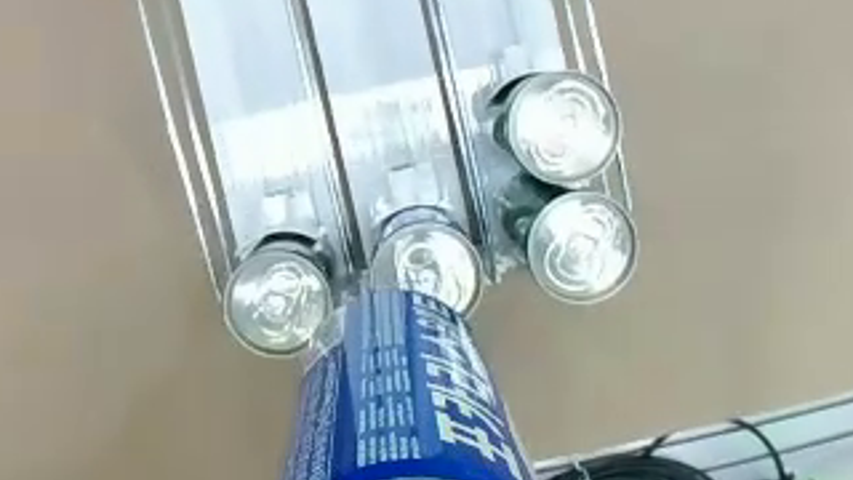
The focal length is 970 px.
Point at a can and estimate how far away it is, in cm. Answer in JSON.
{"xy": [425, 254], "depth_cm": 43.8}
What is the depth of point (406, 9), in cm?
54.5
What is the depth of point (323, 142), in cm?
56.3
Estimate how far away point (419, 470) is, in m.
0.133
